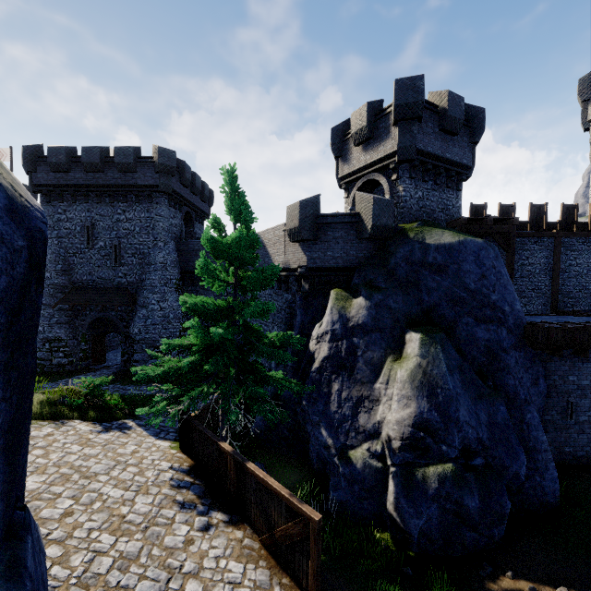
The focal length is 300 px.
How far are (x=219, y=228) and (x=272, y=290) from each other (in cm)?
845

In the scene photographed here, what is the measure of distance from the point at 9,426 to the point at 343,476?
33.1 feet

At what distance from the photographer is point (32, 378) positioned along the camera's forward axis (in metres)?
2.59

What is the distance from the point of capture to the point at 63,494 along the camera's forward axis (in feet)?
23.8

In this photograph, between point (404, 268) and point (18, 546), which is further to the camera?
point (404, 268)

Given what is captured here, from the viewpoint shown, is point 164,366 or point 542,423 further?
point 542,423

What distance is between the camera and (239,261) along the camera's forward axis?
36.0ft

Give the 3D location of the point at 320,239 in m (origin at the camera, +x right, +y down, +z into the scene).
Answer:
(1.25, -2.74, 14.50)

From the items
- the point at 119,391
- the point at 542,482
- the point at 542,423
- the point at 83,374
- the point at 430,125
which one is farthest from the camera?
the point at 83,374

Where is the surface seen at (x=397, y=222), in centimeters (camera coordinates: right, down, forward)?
(536, -386, 1552)

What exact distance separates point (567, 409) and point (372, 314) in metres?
9.03

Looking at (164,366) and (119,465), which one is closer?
(119,465)

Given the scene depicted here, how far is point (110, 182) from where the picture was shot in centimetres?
2253

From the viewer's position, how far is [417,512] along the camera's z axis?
8742mm

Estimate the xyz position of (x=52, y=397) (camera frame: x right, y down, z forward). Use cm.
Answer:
(-927, 389, 1126)

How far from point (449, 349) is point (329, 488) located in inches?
255

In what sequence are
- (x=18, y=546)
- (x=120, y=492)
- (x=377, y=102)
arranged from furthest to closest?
1. (x=377, y=102)
2. (x=120, y=492)
3. (x=18, y=546)

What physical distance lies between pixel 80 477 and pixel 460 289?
46.8 ft

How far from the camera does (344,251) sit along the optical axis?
1421 centimetres

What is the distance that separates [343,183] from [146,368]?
50.0ft

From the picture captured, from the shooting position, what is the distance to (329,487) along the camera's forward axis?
36.6ft

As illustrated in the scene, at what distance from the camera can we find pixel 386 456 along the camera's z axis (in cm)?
982

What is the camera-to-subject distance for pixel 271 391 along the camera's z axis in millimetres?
15008
